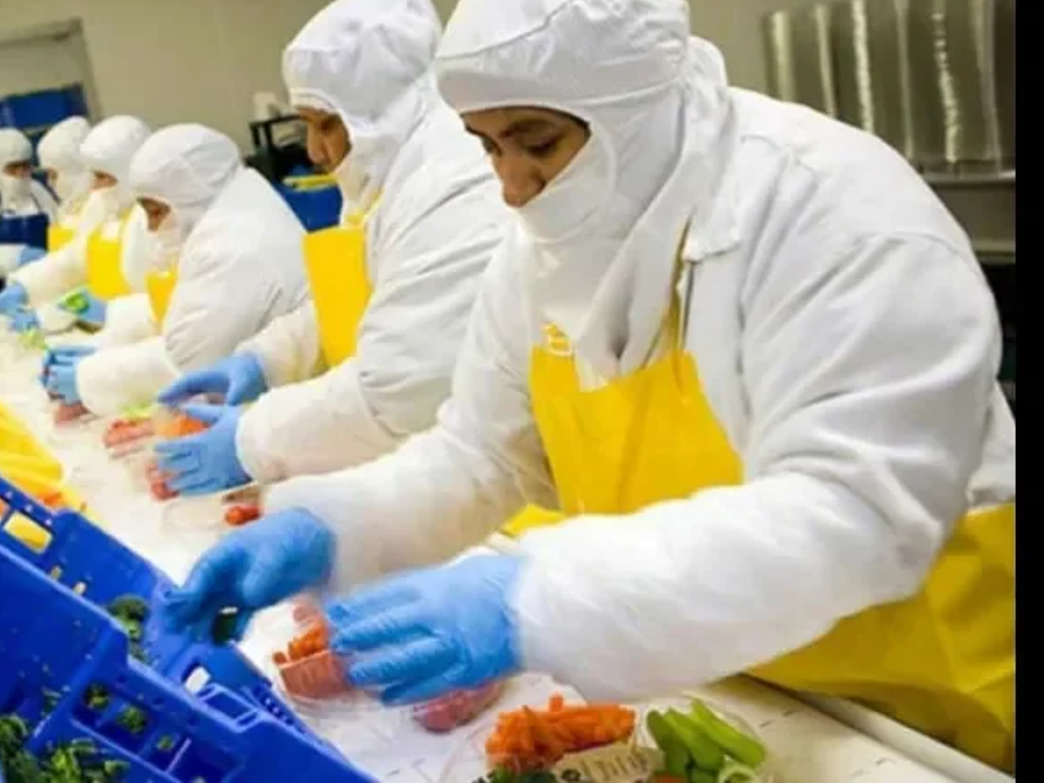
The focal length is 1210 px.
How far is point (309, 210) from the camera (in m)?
5.035
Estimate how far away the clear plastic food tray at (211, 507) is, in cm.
206.1
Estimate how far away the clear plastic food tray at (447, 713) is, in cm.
133.5
